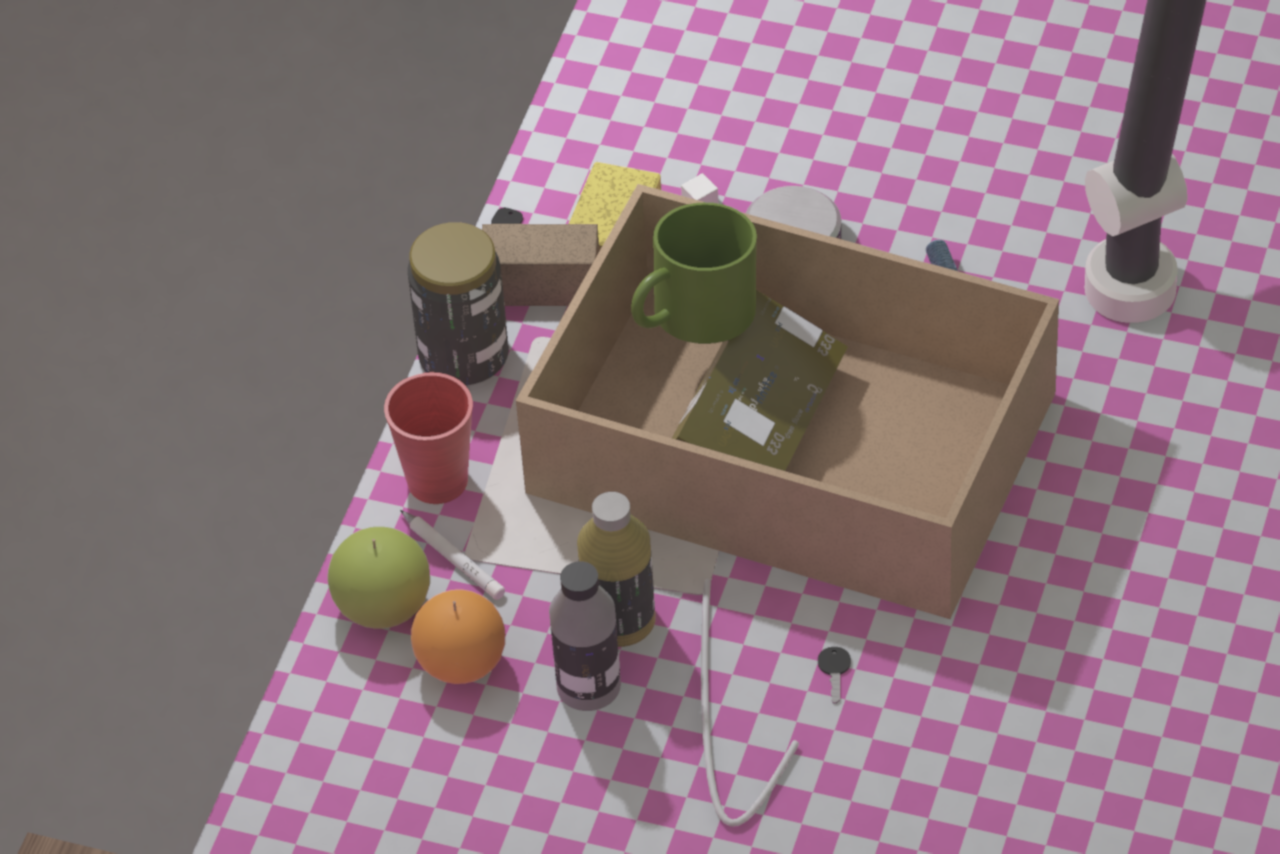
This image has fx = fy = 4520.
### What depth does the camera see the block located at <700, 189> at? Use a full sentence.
Measured from the camera, the block located at <700, 189> is 399 cm away.

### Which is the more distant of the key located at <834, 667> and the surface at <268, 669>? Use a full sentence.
Measured from the camera, the farther of the key located at <834, 667> and the surface at <268, 669> is the surface at <268, 669>.

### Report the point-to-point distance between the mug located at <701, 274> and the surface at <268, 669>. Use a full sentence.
The mug located at <701, 274> and the surface at <268, 669> are 124 cm apart.

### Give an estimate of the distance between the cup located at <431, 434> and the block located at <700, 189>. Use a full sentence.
The estimated distance from the block located at <700, 189> to the cup located at <431, 434> is 36 cm.

